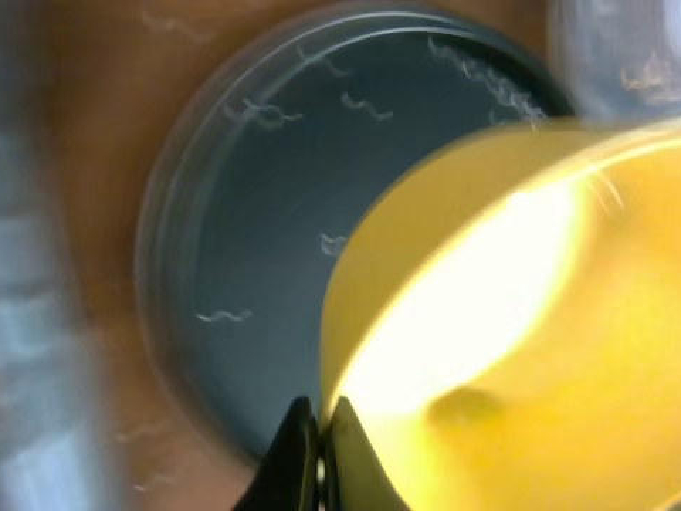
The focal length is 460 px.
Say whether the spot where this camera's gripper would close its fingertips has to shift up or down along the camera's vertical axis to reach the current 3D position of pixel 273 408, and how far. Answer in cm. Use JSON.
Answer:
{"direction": "down", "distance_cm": 7.5}

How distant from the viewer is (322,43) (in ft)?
0.990

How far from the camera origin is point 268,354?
0.323 meters

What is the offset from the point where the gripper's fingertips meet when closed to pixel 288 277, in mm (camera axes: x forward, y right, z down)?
(225, -32, -19)

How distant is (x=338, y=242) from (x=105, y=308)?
159 millimetres

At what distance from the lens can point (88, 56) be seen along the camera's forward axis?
27.0 centimetres

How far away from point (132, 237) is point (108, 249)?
0.053ft

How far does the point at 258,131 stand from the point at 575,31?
263mm

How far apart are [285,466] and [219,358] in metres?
0.261

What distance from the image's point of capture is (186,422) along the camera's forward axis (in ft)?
1.023

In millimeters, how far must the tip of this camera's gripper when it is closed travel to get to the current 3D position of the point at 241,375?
238

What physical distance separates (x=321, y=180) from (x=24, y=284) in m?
0.197

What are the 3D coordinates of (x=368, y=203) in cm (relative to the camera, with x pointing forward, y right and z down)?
(33.2, 1.9, -3.7)

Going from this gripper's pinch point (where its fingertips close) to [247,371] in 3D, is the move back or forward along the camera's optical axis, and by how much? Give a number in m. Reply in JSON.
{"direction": "forward", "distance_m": 0.224}

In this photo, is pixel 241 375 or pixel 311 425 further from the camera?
pixel 241 375

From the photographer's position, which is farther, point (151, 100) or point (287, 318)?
point (287, 318)

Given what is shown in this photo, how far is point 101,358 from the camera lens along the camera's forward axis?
0.953 feet

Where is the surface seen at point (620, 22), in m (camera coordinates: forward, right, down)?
(0.369, 0.222, -0.185)

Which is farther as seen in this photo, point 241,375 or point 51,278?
point 241,375

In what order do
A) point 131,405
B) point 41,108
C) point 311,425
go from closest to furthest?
point 311,425 < point 41,108 < point 131,405

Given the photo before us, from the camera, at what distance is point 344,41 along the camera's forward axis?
30.8 centimetres

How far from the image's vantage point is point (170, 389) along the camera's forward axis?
0.306 m

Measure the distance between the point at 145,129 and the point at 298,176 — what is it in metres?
0.101

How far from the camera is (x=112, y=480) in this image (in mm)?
300

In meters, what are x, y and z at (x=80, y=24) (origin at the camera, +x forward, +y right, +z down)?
(0.267, -0.155, -0.137)

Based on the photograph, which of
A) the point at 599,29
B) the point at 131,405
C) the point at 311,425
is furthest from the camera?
the point at 599,29

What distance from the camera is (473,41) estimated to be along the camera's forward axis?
12.99 inches
